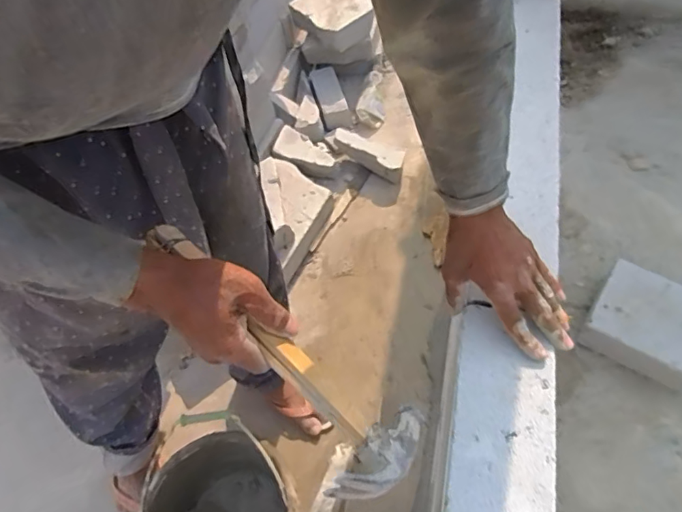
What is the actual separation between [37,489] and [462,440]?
3.467 feet

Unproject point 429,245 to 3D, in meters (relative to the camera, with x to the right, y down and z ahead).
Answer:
(0.237, -0.026, 1.312)

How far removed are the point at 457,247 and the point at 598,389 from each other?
2.555ft

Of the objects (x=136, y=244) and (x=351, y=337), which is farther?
(x=351, y=337)

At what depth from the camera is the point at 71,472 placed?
3.711 feet

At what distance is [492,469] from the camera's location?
1.476 feet

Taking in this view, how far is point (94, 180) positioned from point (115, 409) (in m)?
0.54

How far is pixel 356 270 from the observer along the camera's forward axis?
1319 mm

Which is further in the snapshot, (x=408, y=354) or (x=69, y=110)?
(x=408, y=354)

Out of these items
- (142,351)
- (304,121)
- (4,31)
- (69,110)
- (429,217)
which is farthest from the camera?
(304,121)

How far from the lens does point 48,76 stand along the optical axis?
0.26 metres

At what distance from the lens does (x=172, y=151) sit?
51.4cm

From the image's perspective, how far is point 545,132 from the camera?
668 mm

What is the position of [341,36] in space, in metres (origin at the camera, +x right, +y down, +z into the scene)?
(0.009, -0.648, 1.530)

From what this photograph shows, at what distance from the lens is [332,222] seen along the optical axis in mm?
1384

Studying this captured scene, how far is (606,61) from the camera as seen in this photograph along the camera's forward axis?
1640mm

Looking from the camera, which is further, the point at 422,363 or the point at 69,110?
the point at 422,363

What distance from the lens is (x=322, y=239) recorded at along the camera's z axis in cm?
135.5

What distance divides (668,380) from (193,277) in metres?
1.10

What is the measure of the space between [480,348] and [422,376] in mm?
654

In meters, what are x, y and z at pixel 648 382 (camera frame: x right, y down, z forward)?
(0.697, 0.287, 1.061)

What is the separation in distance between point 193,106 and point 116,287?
19.3 centimetres

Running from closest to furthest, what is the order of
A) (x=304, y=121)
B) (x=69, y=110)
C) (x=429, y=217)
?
(x=69, y=110)
(x=429, y=217)
(x=304, y=121)
